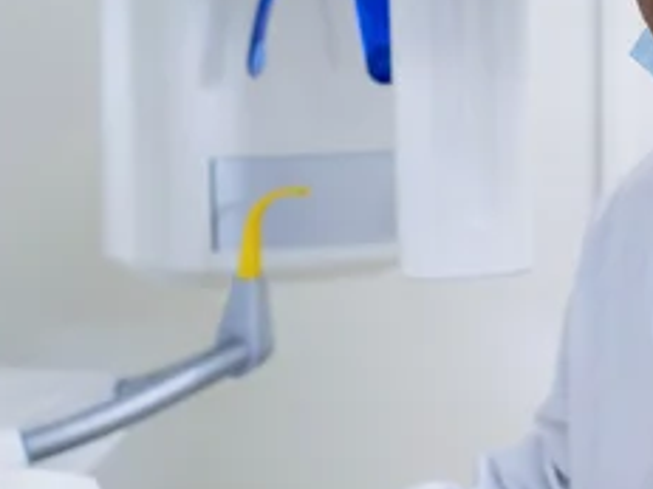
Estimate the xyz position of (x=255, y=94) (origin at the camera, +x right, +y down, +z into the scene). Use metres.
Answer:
(-0.05, -0.11, 1.43)

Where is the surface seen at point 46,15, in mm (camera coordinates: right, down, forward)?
(-266, -218, 1917)

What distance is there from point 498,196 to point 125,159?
0.92ft

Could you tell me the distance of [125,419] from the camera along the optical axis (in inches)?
57.1

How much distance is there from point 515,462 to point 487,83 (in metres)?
0.28

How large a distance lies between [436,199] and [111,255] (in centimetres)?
27

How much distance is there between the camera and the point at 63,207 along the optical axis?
6.37 ft

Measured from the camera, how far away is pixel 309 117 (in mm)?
1439

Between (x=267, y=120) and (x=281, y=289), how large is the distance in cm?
49

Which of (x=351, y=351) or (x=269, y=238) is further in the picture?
(x=351, y=351)

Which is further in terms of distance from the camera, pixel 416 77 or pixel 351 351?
pixel 351 351

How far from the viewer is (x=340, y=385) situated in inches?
76.0

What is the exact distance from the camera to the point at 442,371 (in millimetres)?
1917

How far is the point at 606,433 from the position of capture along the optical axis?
1295 mm

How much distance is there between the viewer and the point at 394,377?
6.31ft

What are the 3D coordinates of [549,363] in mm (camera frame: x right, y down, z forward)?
(212, 113, 1906)

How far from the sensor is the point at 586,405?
52.4 inches

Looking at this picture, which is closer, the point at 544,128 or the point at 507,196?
the point at 507,196

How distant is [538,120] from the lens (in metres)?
1.87

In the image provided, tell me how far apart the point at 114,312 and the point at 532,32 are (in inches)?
19.0

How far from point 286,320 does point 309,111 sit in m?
0.51
